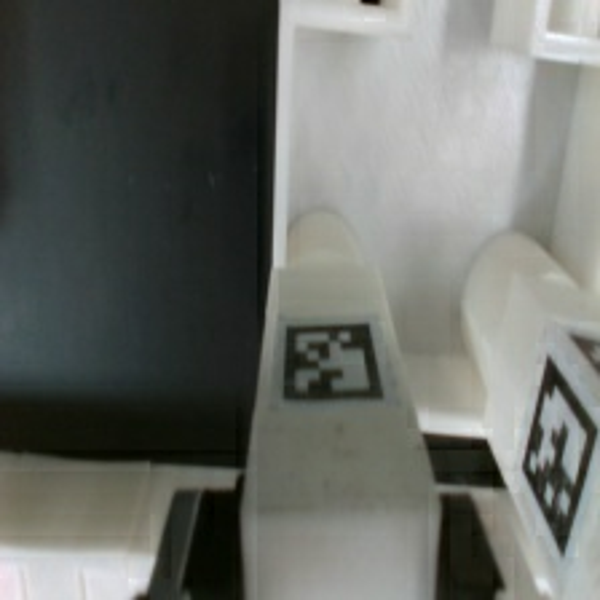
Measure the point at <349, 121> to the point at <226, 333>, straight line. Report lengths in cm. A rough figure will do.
~6 centimetres
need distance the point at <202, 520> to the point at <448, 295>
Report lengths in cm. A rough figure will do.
~11 centimetres
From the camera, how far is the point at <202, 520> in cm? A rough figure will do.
~8 centimetres
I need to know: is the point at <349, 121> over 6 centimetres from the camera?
yes
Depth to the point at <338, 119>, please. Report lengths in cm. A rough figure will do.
~14 centimetres
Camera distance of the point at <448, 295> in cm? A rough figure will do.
~16 centimetres
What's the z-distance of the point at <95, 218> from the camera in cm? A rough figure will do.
~15 centimetres
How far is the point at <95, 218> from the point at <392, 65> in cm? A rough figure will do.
~11 centimetres
